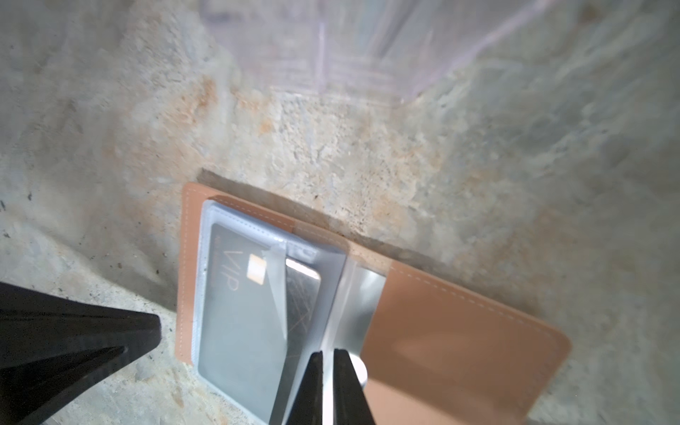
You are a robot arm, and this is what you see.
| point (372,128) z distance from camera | 8.8 centimeters |
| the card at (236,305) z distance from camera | 12.2 centimeters |
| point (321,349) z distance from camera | 11.2 centimeters |
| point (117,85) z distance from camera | 12.8 centimeters |
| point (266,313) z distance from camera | 11.6 centimeters |
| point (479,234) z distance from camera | 8.3 centimeters |
